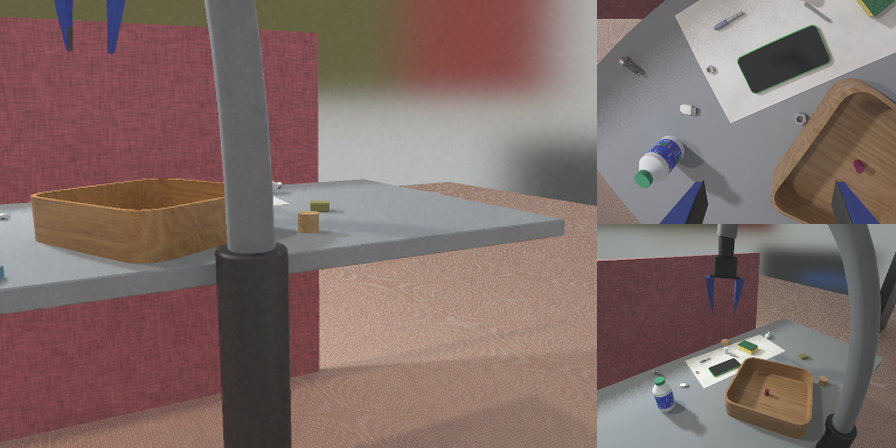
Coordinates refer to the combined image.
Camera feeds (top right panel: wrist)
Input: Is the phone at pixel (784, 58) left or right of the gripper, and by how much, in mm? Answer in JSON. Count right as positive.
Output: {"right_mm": 23}
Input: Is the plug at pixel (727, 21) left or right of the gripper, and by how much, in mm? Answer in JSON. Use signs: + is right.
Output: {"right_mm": -70}
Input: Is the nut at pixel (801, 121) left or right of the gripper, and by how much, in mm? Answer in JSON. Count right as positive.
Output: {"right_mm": 55}
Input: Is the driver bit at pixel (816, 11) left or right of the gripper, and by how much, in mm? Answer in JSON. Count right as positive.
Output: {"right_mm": 74}
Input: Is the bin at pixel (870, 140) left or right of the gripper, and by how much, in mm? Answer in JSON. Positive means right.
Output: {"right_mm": 188}
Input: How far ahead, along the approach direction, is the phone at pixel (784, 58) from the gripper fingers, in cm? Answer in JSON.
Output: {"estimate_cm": 28.4}
